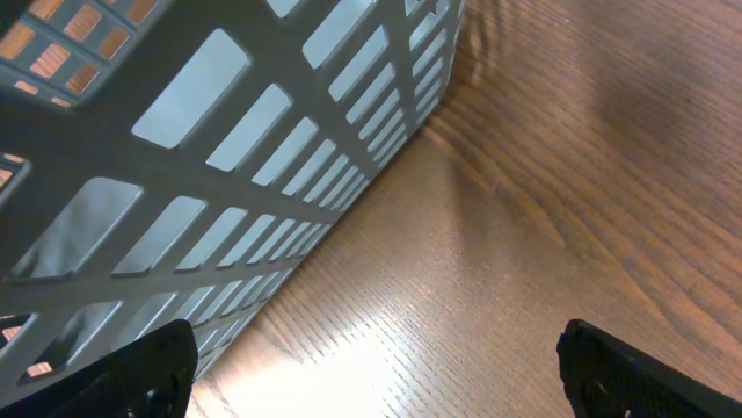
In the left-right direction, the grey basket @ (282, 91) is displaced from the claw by 0.02 m to the left.
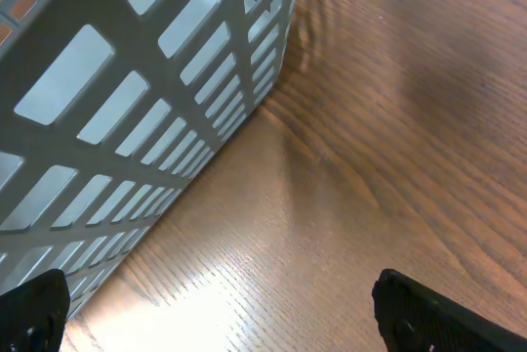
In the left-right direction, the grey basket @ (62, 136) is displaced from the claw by 0.04 m to the left.
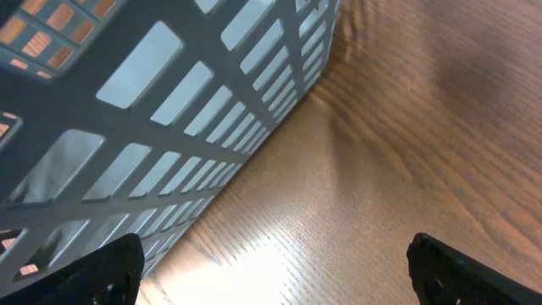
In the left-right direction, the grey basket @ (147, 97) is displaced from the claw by 0.04 m to the left.
